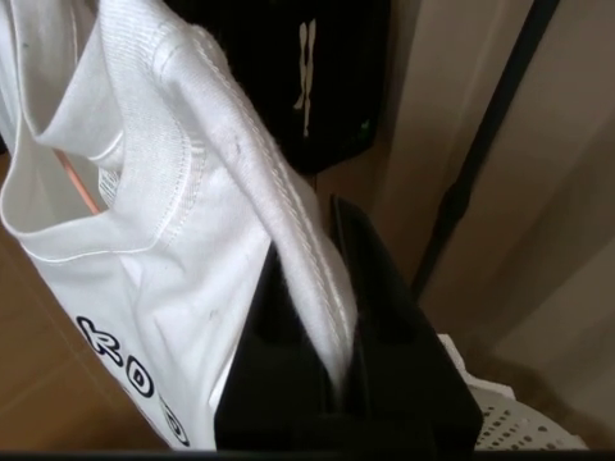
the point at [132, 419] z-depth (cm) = 108.9
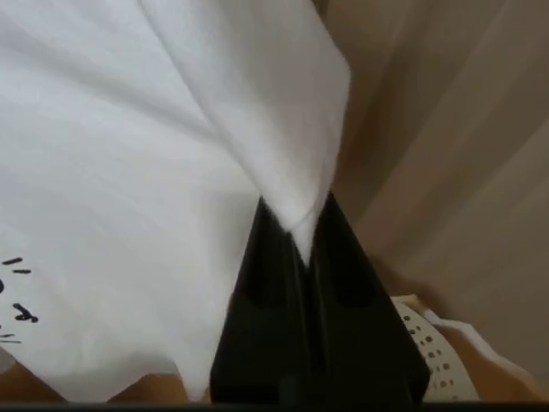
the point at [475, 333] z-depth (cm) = 114.2
